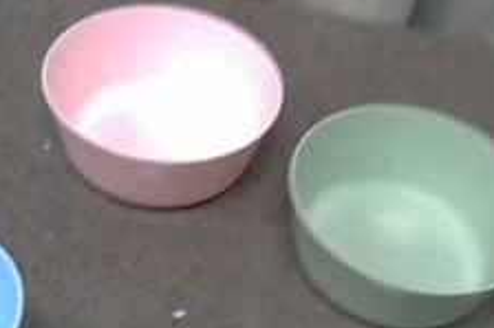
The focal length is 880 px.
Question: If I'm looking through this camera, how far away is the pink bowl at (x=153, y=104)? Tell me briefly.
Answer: About 48.2 cm.

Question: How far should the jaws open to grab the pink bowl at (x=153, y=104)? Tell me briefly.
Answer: I'd estimate 11.6 cm.

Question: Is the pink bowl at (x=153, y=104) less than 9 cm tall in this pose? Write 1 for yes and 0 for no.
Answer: 1

